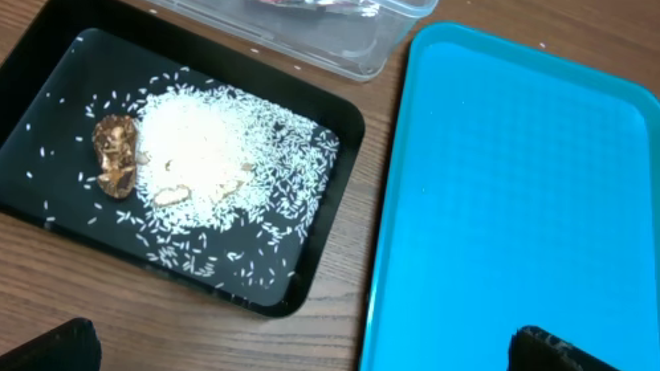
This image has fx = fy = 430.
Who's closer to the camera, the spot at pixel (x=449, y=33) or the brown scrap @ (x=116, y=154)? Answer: The brown scrap @ (x=116, y=154)
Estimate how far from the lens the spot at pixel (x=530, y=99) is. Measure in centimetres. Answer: Approx. 45.9 cm
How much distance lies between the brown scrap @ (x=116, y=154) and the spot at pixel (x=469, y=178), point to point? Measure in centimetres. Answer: Approx. 31.0 cm
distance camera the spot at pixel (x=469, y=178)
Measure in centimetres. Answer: Approx. 41.5 cm
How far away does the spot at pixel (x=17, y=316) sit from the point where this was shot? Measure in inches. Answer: Approx. 11.4 in
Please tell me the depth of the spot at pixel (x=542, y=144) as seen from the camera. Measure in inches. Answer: Approx. 17.6 in
